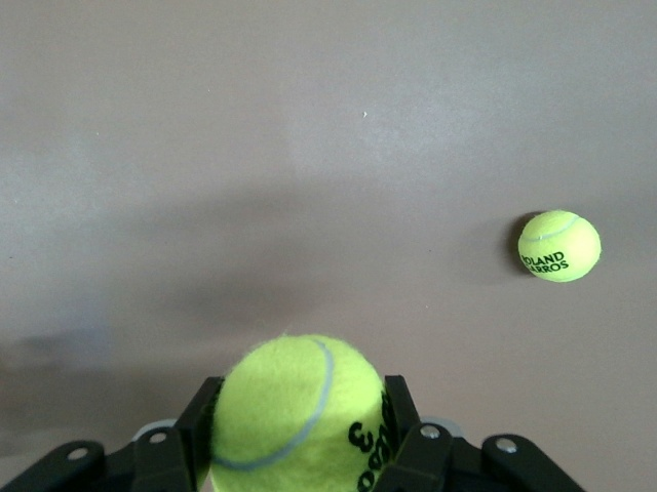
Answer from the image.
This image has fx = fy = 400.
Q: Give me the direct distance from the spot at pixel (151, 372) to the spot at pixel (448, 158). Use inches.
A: 15.4 inches.
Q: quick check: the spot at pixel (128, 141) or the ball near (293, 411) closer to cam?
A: The ball near (293, 411).
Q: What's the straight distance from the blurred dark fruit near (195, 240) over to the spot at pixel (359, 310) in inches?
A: I can't answer that: there isn't a blurred dark fruit in the photo.
